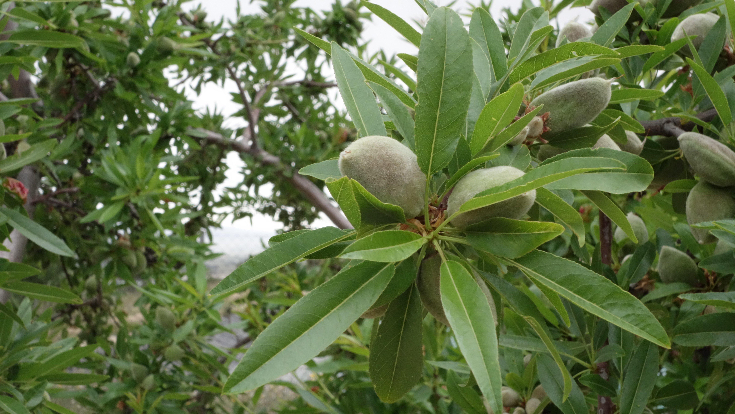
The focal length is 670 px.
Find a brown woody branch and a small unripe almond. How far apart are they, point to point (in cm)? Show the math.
Brown woody branch: pixel (283, 172), depth ≈ 84.2 cm
Small unripe almond: pixel (481, 185), depth ≈ 25.0 cm
Gap in the image plane ≈ 15.3 cm
Depth gap = 84.2 − 25.0 = 59.2 cm
Distance = √(gap in the image plane² + depth gap²) = √(15.3² + 59.2²) = 61.1 cm
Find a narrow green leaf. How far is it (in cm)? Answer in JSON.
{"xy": [309, 326], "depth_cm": 23.2}
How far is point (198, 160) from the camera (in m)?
0.983
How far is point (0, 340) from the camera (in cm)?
49.7
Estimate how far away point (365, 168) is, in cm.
25.7
